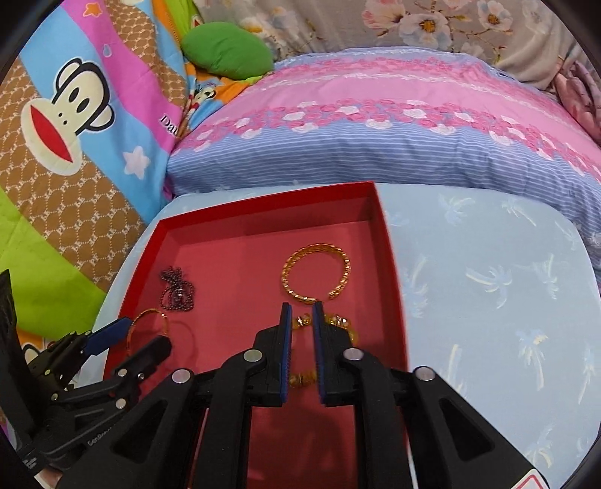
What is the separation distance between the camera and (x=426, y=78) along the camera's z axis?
391mm

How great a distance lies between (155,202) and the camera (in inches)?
14.19

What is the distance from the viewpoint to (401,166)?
261 millimetres

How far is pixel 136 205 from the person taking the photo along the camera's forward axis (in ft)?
1.04

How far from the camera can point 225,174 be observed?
35.4 cm

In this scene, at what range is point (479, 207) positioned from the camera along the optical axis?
0.20 metres

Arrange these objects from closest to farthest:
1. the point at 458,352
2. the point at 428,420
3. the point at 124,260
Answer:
the point at 428,420 < the point at 458,352 < the point at 124,260

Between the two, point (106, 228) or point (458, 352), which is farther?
point (106, 228)

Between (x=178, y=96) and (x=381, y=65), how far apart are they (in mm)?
572

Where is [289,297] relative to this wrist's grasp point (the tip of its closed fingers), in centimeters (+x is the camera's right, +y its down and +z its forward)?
(-1.2, 0.1, 6.7)

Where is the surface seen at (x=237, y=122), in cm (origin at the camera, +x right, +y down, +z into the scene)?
(-12.3, -24.9, 38.5)

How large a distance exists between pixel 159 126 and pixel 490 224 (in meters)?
0.56

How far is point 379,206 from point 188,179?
36.1 cm

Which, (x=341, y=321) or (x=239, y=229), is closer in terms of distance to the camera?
(x=341, y=321)

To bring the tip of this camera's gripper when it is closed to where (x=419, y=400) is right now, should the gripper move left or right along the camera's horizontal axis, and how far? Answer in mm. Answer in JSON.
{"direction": "right", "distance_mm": 34}

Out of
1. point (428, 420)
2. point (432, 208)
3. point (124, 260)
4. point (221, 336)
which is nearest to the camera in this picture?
point (428, 420)

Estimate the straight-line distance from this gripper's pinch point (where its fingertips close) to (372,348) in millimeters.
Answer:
64

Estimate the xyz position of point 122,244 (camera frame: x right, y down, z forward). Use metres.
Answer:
(-0.290, -0.014, 0.296)

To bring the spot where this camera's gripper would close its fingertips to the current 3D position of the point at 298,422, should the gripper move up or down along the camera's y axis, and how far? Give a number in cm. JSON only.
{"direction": "down", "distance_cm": 8.3}

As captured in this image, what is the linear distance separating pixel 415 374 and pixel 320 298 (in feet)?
0.42

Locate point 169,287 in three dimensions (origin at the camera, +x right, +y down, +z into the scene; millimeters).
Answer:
(-143, 38, 222)

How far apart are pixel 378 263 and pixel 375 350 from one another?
73 mm

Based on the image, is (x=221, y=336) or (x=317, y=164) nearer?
(x=221, y=336)

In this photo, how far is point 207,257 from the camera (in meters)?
0.25

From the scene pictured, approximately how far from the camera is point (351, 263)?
19.9cm

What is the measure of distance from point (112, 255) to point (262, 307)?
0.920 ft

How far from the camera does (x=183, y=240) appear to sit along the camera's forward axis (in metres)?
0.26
